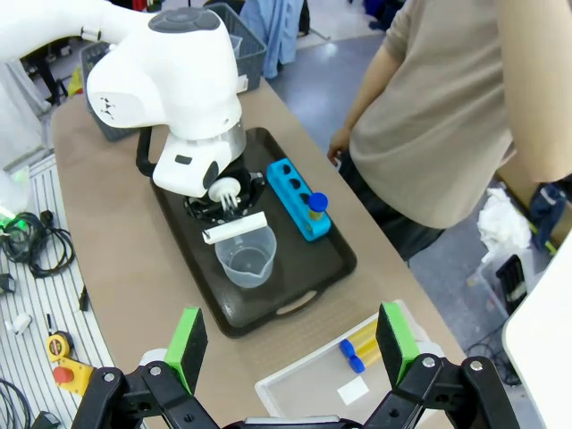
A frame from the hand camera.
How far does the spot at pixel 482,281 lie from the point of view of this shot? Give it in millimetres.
Somewhere near 1464 millimetres.

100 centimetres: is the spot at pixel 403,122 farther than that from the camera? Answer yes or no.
no

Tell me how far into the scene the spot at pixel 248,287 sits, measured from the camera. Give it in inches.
About 23.1 inches from the camera.

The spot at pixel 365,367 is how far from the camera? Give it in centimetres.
Its depth is about 52.4 centimetres.

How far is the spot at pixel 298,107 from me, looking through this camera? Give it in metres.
2.021 metres.

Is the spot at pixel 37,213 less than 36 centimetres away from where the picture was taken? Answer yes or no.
no

